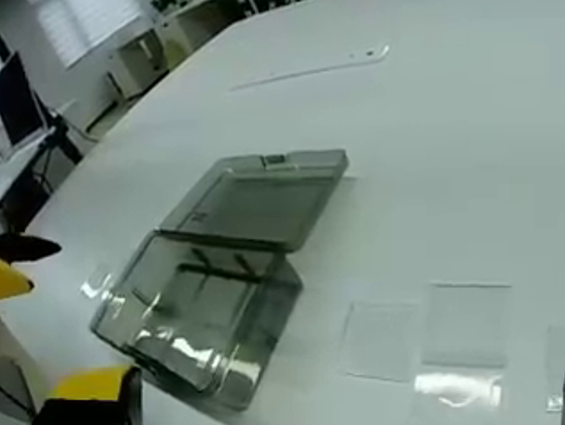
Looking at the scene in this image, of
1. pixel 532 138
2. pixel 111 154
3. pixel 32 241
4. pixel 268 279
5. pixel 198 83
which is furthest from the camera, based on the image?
pixel 198 83

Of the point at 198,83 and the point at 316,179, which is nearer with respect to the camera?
the point at 316,179

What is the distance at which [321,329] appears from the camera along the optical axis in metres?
0.255

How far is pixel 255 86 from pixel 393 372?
0.563 metres

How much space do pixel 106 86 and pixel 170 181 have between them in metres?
4.659

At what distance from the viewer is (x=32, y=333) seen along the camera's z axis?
42.7 cm

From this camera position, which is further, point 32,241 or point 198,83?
point 198,83

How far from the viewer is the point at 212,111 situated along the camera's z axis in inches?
25.72

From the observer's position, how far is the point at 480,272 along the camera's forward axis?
0.226 metres

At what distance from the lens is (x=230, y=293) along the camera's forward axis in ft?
1.044

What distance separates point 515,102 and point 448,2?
0.437m

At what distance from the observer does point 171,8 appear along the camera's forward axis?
3952 millimetres

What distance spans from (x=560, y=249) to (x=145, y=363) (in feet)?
1.004

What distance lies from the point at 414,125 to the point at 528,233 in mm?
184

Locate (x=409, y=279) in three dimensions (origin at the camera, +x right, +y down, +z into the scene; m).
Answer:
(0.088, 0.048, 0.250)

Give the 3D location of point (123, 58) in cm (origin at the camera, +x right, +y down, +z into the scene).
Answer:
(-204.4, -188.1, 412.3)

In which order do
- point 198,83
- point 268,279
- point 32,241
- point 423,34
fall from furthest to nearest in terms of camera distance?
1. point 198,83
2. point 423,34
3. point 32,241
4. point 268,279

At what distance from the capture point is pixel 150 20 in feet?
14.890

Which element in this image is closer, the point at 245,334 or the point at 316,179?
the point at 245,334

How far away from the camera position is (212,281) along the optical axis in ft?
1.108

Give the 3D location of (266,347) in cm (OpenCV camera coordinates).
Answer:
(-1.3, 9.3, 25.0)

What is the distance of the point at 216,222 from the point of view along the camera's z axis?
364mm

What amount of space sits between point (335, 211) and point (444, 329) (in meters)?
0.152
